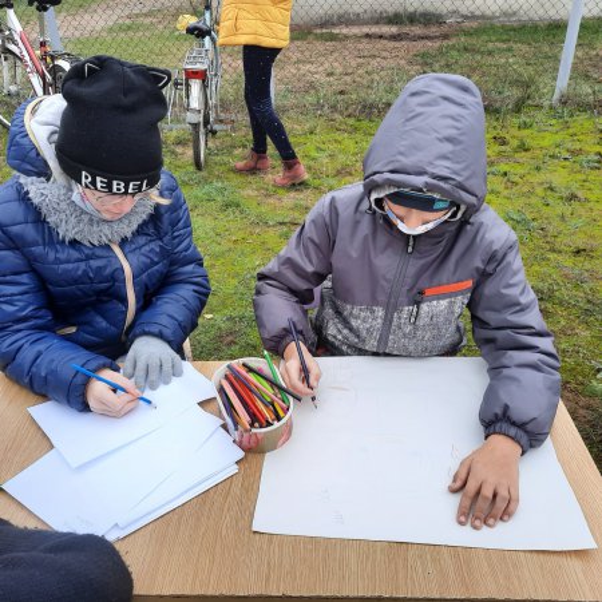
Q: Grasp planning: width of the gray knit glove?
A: Approx. 0.09 metres.
